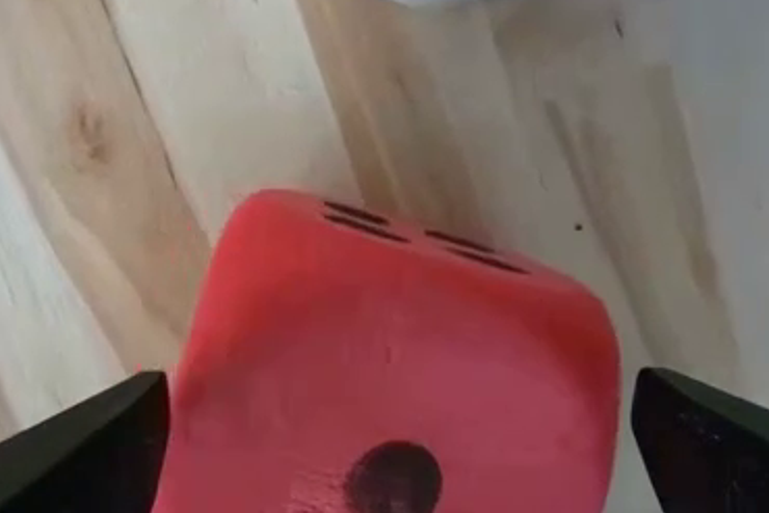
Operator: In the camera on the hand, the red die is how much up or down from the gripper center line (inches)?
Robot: down 0.2
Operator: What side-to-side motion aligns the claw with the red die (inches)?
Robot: left 0.1
